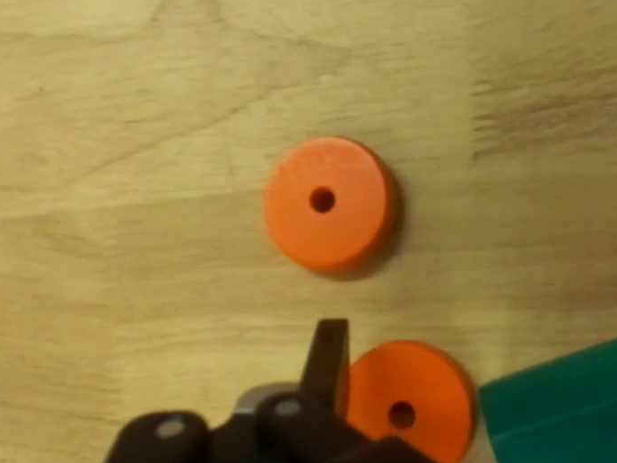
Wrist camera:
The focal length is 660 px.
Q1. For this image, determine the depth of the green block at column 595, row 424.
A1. about 12.9 cm

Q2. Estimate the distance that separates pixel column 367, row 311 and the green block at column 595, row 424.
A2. about 6.9 cm

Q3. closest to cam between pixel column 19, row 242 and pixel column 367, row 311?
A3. pixel column 367, row 311

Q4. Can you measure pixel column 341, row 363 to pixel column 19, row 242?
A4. about 13.1 cm

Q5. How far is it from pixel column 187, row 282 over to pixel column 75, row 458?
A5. about 6.3 cm

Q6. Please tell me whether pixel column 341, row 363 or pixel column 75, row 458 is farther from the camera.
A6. pixel column 75, row 458

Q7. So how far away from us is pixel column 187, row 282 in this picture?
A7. about 20.0 cm

